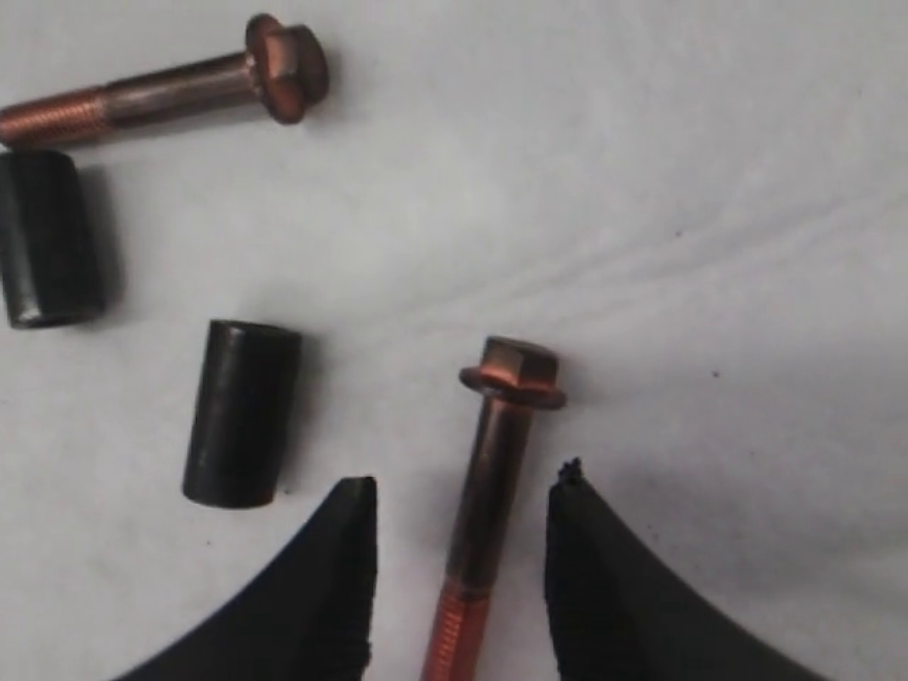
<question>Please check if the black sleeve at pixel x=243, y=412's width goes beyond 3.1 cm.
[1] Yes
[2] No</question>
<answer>[2]</answer>
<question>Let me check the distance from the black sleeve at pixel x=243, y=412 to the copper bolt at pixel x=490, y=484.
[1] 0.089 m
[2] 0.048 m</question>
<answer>[2]</answer>
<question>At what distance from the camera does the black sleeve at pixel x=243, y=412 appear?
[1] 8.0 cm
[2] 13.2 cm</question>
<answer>[2]</answer>
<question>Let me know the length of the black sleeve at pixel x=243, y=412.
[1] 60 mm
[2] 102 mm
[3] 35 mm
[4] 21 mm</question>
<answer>[3]</answer>
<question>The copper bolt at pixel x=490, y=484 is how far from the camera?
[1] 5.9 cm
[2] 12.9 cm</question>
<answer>[2]</answer>
